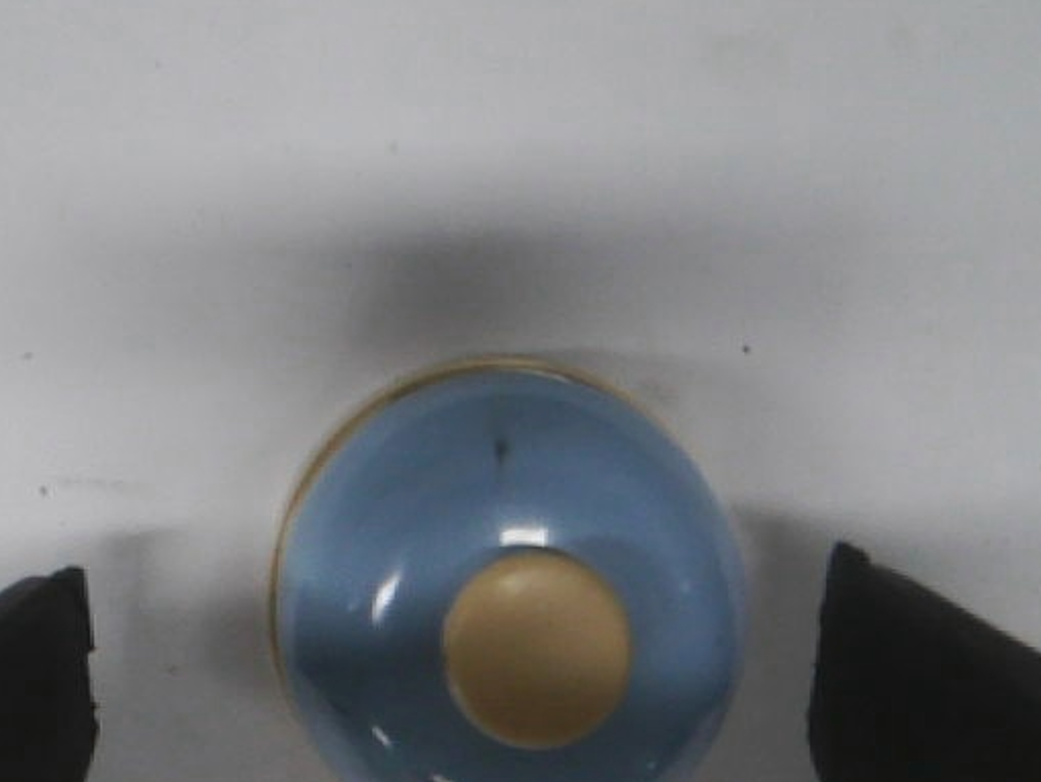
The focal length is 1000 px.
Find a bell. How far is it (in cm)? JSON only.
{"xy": [512, 604], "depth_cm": 10.6}
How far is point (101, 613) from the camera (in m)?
0.143
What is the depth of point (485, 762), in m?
0.110
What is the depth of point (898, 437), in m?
0.153
